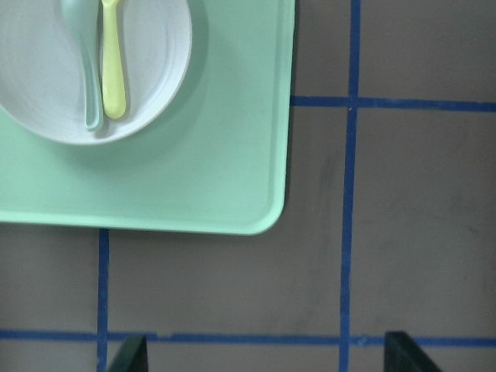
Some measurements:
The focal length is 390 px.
How far should I advance the hand so its fingertips are level with the plate at (24,46)? Use a full sentence.
Answer:
Along where the gripper points, the separation between its tips and the plate at (24,46) is 230 mm.
How far should I advance the hand so its fingertips are level with the tray at (201,170)? Use a full sentence.
Answer:
Along where the gripper points, the separation between its tips and the tray at (201,170) is 234 mm.
How far should I advance the hand so its fingertips are level with the spoon at (80,13)? Use a full sentence.
Answer:
Along where the gripper points, the separation between its tips and the spoon at (80,13) is 222 mm.
Going by the picture from the wrist, should the gripper shift up or shift down to point at the plate at (24,46)? Use a full sentence.
Answer:
Aiming the end effector at the plate at (24,46) requires, in the camera image, a move up.
What side-to-side motion aligns the claw with the plate at (24,46)? Use a full sentence.
Answer:
With respect to the gripper tips, the lateral displacement of the plate at (24,46) is 215 mm left.
What translation, sideways and vertical only, points the jaws at the spoon at (80,13)? Use a full sentence.
Answer:
In the plane normal to the approach direction, the tool must move to align with the spoon at (80,13) by 157 mm left and 212 mm up.
